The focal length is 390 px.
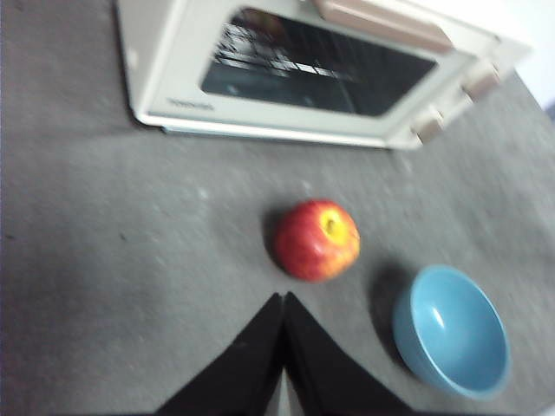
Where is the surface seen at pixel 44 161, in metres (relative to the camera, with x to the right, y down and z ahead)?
(-0.192, -0.038, 0.317)

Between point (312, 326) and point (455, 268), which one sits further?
point (455, 268)

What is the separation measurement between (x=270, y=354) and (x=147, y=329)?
8.92 inches

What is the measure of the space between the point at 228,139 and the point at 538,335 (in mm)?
464

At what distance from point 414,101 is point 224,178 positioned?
0.752 ft

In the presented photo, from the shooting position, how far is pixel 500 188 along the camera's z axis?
656 millimetres

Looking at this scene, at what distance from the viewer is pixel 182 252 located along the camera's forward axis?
0.334 m

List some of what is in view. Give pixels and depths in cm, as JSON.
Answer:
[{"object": "apple", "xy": [316, 240], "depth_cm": 33.7}]

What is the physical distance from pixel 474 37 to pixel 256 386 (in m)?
0.385

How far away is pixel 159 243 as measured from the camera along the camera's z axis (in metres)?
0.328

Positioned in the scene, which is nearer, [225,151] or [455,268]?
[225,151]

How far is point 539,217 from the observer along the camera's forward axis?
0.671 meters

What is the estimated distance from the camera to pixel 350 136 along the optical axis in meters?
0.474

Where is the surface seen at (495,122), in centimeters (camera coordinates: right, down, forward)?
(41.7, -17.0, 78.2)

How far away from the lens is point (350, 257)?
1.155ft

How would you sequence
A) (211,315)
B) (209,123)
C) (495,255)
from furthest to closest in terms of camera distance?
(495,255), (209,123), (211,315)

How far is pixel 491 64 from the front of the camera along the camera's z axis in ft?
1.327

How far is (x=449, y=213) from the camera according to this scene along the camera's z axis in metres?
0.550
